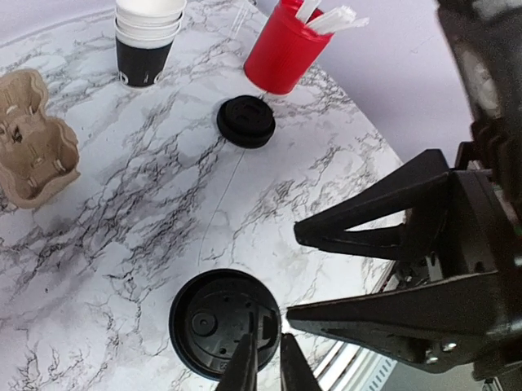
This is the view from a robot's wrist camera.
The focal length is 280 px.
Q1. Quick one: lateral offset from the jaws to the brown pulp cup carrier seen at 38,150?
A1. 27.7 cm left.

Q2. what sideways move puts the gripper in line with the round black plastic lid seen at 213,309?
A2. 3.7 cm left.

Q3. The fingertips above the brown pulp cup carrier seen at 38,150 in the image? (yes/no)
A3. No.

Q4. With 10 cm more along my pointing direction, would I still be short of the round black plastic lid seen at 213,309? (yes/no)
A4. No.

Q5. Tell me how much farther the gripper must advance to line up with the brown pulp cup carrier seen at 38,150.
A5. 19.1 cm.

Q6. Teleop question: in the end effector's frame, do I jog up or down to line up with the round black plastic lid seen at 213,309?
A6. Down.

